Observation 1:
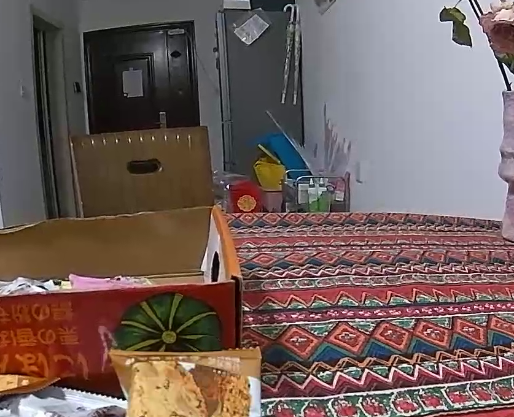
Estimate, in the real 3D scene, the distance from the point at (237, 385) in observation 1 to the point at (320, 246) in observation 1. Around 0.48 m.
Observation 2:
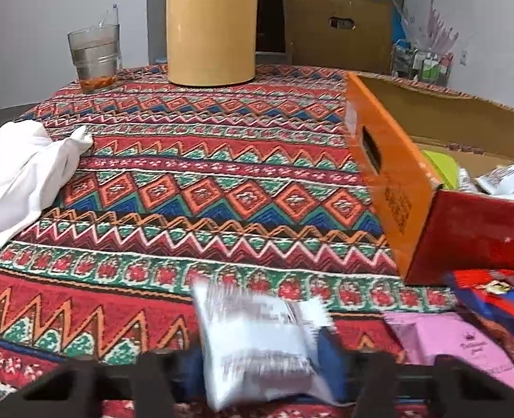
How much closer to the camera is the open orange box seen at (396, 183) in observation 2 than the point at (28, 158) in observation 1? 2.96 m.
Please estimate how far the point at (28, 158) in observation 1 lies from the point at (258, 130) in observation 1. Around 1.73 m.
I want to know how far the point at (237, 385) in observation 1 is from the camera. Around 0.12 m.
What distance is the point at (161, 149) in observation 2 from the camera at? Around 0.34 m.
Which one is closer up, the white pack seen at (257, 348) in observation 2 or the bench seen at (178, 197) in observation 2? The white pack.
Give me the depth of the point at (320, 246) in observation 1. Around 0.59 m.
